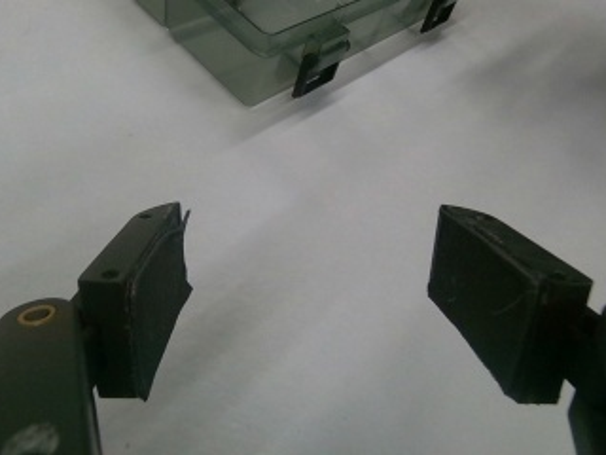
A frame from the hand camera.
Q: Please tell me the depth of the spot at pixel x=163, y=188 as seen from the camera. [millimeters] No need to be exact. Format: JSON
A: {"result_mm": 160}
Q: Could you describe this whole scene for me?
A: Two dark gripper fingers reach in from the lower left and right, held wide apart with nothing between them. Beyond them, a translucent greenish plastic case with black clips sits on a plain whitish surface, cut off by the top of the photo. Soft shadows fall across the surface.
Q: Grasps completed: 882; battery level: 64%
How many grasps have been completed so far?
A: 882 grasps
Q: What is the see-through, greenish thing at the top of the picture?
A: It looks like a translucent plastic case or box, only partly in view.
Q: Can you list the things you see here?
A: Translucent plastic case, two dark gripper fingers, pale surface
